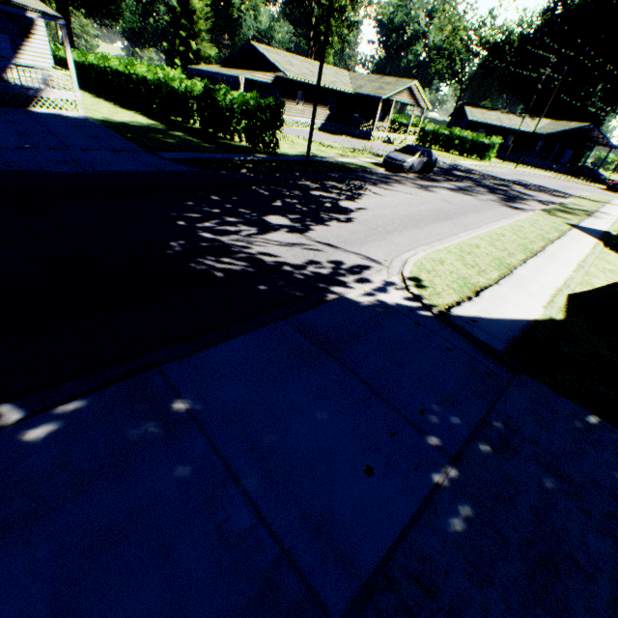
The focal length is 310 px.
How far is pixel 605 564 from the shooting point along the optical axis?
9.92 feet

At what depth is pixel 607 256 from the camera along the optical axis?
40.8 feet

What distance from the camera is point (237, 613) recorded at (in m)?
2.30

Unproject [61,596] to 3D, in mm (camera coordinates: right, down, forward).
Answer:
(-1758, 2039, 2193)

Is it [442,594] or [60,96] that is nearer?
[442,594]

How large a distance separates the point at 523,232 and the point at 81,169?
16.8 meters

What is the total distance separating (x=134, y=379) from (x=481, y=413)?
4.65 metres

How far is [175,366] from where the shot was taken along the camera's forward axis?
4.08 metres

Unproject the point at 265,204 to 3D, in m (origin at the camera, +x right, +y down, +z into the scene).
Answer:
(-1.49, -3.55, 10.46)

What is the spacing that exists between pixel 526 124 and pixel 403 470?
221 ft

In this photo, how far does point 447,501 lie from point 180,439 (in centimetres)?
289

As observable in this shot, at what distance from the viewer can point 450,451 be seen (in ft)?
12.4

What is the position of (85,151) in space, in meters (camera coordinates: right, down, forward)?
(-8.81, -6.22, 12.18)

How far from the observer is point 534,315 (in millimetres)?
6898

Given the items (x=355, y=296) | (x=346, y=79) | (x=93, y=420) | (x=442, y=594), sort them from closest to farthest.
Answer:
(x=442, y=594), (x=93, y=420), (x=355, y=296), (x=346, y=79)

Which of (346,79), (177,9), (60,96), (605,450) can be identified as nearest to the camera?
(605,450)

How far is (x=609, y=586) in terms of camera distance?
2873 mm

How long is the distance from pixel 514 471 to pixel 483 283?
5.31 metres

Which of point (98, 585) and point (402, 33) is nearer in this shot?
point (98, 585)

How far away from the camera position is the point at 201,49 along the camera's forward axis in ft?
167

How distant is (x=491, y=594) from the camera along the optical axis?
267 cm

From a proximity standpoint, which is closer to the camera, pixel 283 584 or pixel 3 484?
pixel 283 584

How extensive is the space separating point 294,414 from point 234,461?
2.85 feet
